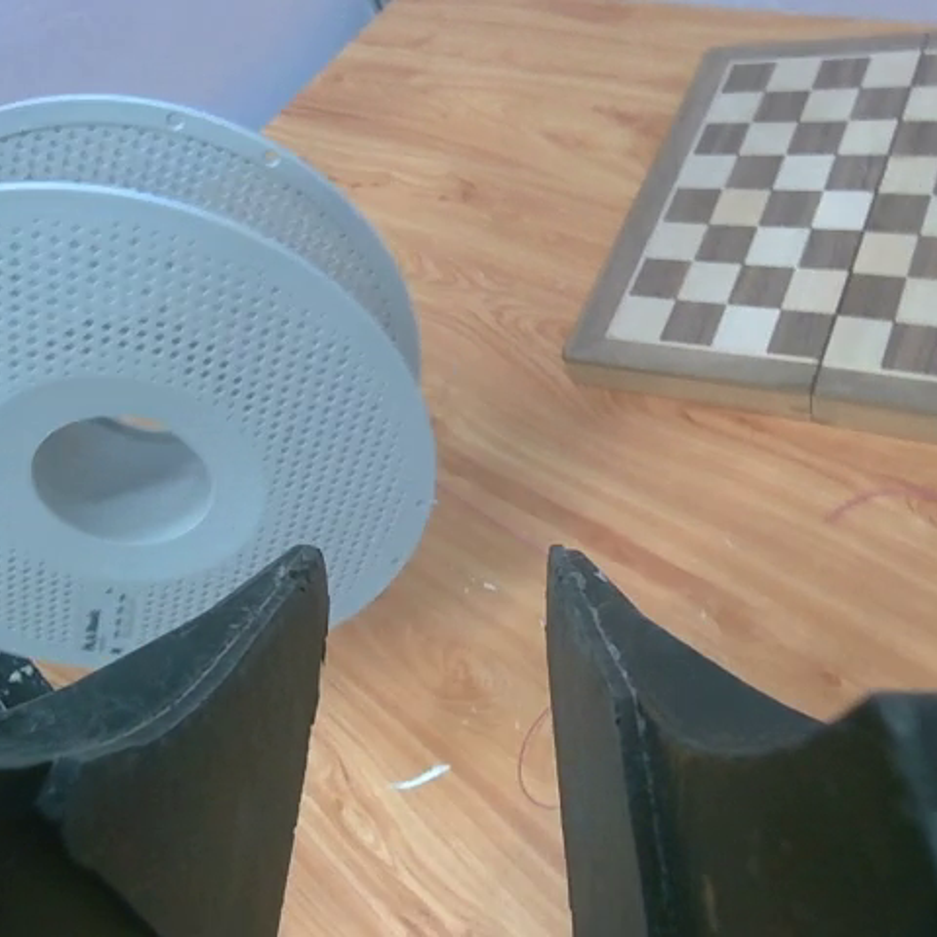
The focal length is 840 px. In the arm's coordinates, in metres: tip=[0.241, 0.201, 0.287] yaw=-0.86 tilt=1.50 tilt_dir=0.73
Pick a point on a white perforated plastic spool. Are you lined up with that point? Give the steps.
White perforated plastic spool: at (22, 311)
Going straight down, the gripper lands at: (668, 855)
Gap right in the image ≈ -0.108 m
Gap up in the image ≈ 0.085 m
Image right, in the arm's axes = (cos(yaw), sin(yaw)) = (cos(-0.86), sin(-0.86)) = (0.652, -0.758)
Image up, in the arm's axes = (-sin(yaw), cos(yaw)) = (0.758, 0.652)
Move = gap right × image right + gap up × image up = -0.108 × (0.652, -0.758) + 0.085 × (0.758, 0.652) = (-0.006, 0.137) m
Target = tip + move = (0.241, 0.201) + (-0.006, 0.137) = (0.235, 0.338) m
Distance to move = √((-0.006)² + 0.137²) = 0.137 m
Lined up (within 0.02 m)? 0.137 ≥ 0.02, so no
